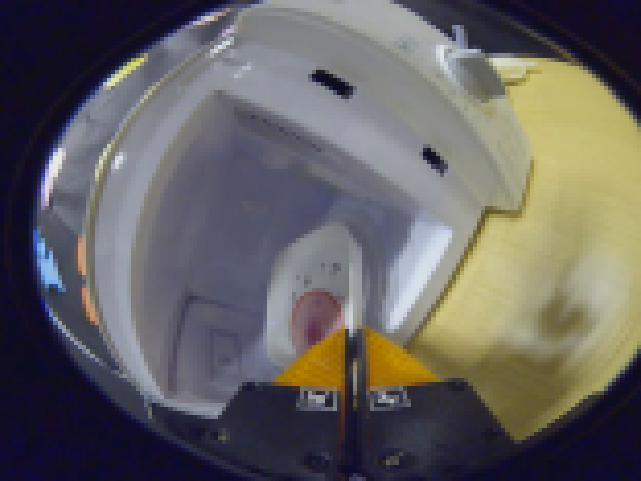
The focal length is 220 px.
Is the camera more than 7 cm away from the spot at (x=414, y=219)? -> yep
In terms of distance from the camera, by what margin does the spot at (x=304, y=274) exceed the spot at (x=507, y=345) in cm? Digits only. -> 10.9
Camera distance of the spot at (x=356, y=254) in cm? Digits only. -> 15.6
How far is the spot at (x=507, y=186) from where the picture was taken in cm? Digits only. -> 10.0
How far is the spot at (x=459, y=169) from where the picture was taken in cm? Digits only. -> 11.1
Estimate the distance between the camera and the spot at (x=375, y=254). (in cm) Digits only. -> 19.5
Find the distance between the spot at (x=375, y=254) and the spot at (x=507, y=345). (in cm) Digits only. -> 15.2
